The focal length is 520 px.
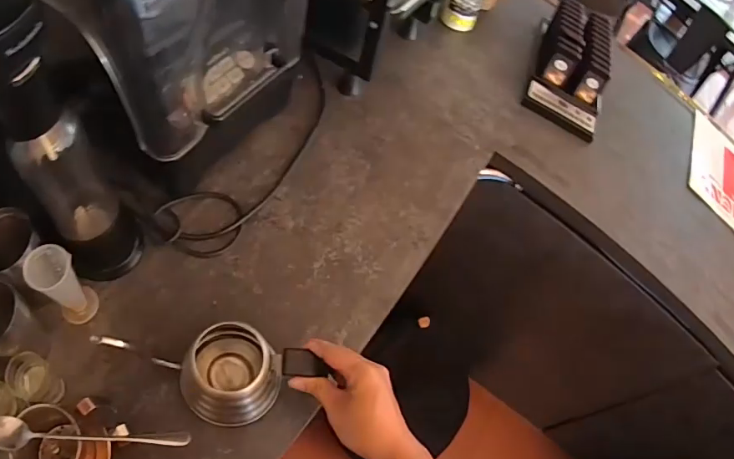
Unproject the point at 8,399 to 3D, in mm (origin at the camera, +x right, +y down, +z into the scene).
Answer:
(-377, 176, 426)

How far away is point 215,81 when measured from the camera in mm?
595

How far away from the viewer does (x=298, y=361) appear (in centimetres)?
47.5

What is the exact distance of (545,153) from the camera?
2.697 feet

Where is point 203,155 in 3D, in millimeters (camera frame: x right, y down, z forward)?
(-217, -103, 665)

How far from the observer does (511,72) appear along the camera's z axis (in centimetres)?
90.3

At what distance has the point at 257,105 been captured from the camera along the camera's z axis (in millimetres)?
717

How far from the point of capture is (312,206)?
691 millimetres

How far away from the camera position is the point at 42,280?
459 millimetres

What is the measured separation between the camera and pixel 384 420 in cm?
44.5

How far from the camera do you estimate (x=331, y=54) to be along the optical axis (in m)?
0.798
